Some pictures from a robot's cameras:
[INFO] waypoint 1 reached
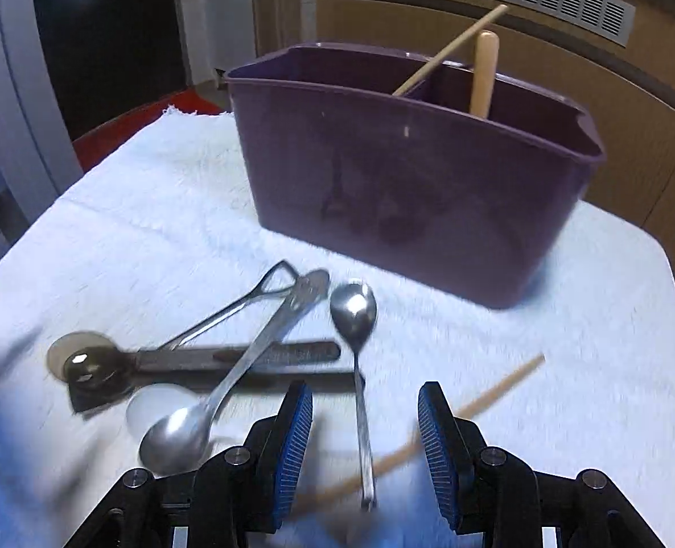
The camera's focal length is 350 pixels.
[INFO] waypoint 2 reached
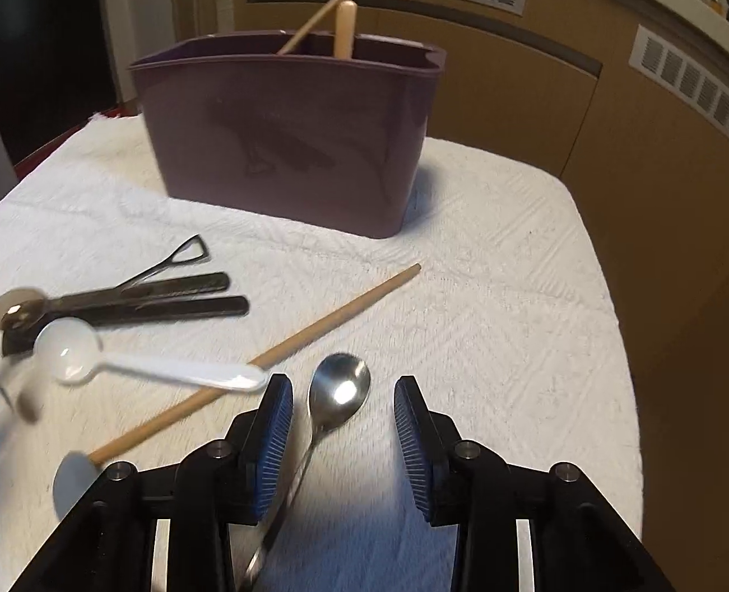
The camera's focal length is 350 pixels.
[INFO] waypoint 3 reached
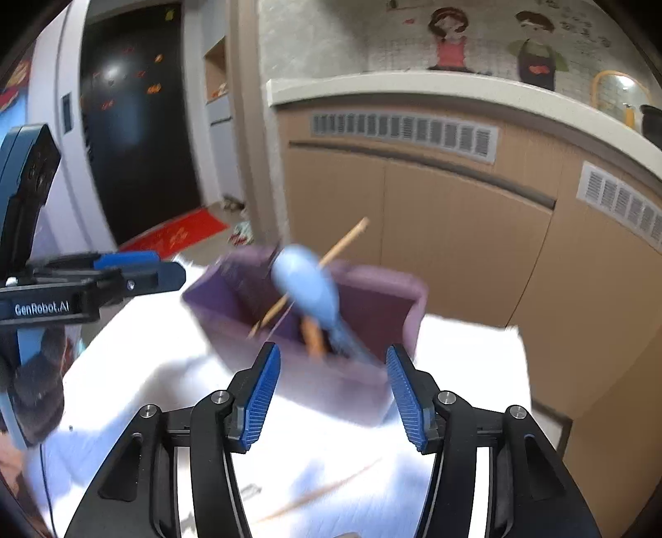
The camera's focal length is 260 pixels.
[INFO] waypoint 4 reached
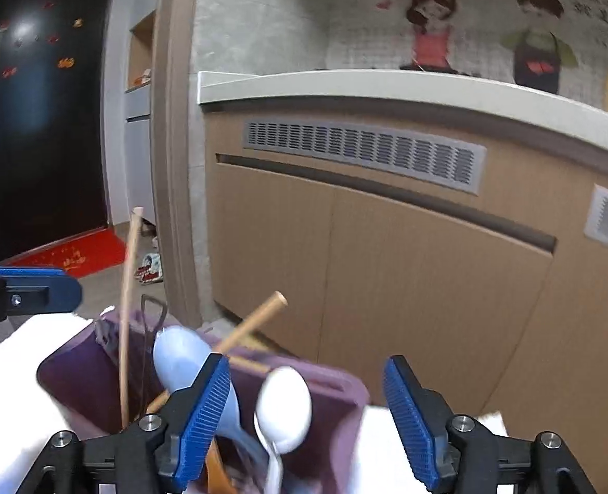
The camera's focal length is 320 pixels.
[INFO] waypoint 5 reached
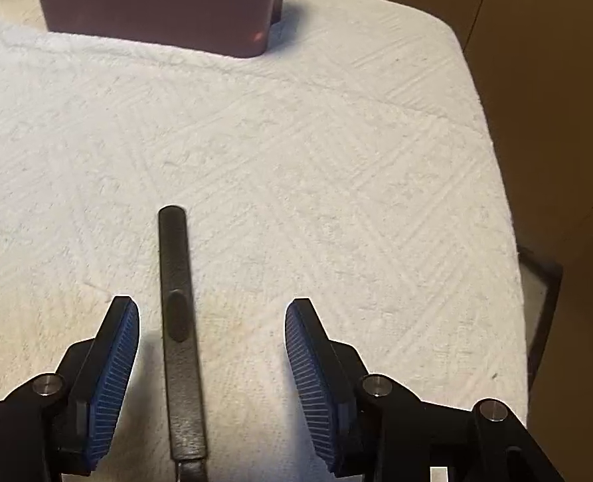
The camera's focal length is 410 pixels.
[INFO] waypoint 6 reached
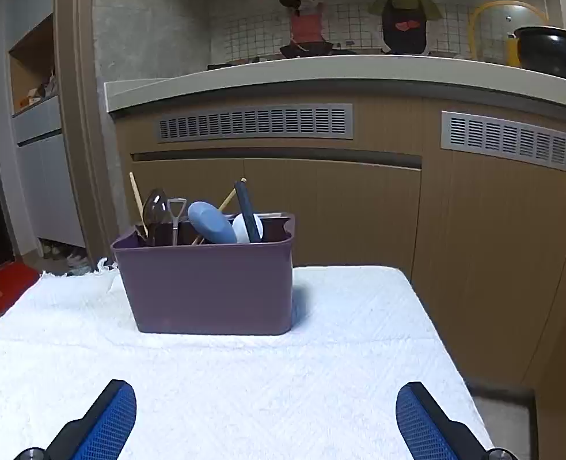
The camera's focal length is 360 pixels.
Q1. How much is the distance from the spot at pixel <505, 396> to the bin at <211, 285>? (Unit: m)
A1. 0.933

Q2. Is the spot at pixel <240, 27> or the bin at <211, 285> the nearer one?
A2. bin at <211, 285>

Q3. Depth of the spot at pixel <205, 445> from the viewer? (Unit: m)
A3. 0.226

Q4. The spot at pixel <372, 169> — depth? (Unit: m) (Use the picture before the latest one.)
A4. 0.208

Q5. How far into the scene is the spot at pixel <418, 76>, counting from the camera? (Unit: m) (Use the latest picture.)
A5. 0.626

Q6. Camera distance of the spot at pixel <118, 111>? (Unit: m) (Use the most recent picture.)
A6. 1.047

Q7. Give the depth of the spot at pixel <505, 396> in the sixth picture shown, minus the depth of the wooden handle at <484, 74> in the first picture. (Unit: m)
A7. 0.629

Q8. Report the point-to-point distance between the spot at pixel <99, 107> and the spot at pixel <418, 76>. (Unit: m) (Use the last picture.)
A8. 0.941

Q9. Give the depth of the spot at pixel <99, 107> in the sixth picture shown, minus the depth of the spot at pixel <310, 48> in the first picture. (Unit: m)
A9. 0.810

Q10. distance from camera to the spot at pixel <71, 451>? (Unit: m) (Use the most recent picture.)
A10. 0.062

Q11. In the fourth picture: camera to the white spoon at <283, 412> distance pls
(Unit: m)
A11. 0.139

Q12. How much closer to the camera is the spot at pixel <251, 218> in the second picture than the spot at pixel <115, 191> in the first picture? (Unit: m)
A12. 0.069

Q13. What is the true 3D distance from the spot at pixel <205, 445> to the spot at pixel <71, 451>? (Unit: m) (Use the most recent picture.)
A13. 0.197

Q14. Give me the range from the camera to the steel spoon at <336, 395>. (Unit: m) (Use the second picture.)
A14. 0.132

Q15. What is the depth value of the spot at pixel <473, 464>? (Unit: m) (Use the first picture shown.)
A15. 0.069

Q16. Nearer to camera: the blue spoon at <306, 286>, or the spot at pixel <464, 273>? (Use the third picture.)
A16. blue spoon at <306, 286>

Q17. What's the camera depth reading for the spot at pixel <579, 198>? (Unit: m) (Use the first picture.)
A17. 0.124

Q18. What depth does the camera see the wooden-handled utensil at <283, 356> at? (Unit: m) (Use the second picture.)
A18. 0.153

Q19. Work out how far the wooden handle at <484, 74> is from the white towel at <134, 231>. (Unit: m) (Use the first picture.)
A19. 0.258

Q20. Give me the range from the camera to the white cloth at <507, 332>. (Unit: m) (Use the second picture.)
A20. 0.173

